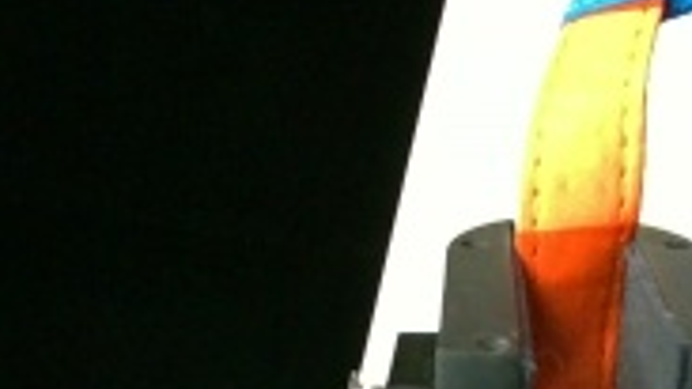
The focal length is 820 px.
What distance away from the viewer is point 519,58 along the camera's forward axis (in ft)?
1.71

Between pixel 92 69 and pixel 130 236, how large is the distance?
0.22 meters

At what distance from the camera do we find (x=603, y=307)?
108mm

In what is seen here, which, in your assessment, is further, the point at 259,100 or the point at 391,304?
the point at 259,100

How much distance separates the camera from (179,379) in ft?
4.10

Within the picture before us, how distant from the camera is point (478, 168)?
0.54 meters

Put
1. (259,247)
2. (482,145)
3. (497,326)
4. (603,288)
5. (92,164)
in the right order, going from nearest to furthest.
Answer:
(497,326) < (603,288) < (482,145) < (92,164) < (259,247)

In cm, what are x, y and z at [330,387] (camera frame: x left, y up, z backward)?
(2.0, -31.7, -136.1)

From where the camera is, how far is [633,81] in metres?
0.10

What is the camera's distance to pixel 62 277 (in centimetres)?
115.1

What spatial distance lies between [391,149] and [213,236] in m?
0.30

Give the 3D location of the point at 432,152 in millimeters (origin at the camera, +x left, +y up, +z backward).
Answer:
(-65, 30, -597)

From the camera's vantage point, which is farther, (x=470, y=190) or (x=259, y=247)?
(x=259, y=247)

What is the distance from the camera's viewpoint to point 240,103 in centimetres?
119.8

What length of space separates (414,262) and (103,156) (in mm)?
660

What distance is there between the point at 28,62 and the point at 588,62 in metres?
1.06

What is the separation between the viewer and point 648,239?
0.334ft

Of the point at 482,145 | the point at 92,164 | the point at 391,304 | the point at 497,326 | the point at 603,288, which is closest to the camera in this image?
the point at 497,326

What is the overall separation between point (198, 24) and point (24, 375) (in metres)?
0.52

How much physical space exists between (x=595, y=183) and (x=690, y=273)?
21 mm

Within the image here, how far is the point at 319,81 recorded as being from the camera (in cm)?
123.9

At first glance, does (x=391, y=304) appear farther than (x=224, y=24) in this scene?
No

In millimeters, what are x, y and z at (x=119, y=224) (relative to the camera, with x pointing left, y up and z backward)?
(294, -42, -1167)
